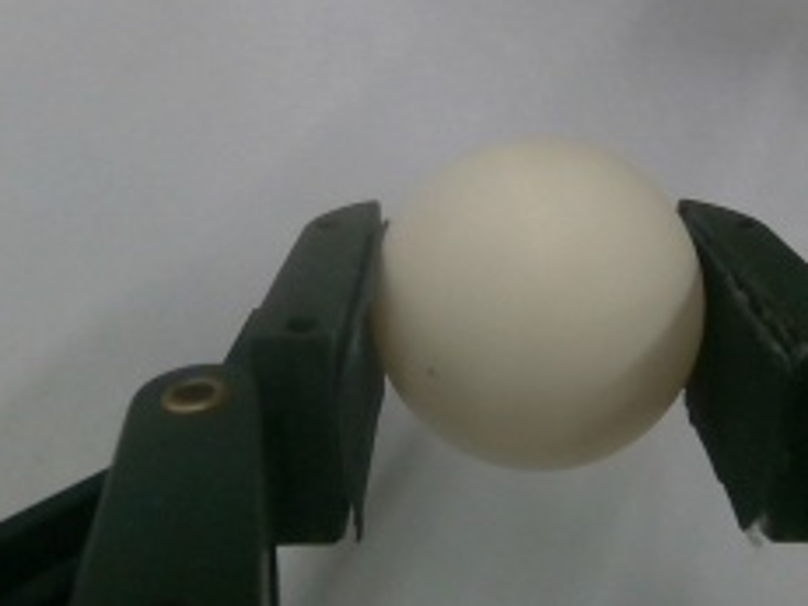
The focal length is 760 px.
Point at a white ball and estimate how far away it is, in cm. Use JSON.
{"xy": [540, 278], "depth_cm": 7.0}
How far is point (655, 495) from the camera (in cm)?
14.5
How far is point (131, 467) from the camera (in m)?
0.059
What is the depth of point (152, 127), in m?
0.162
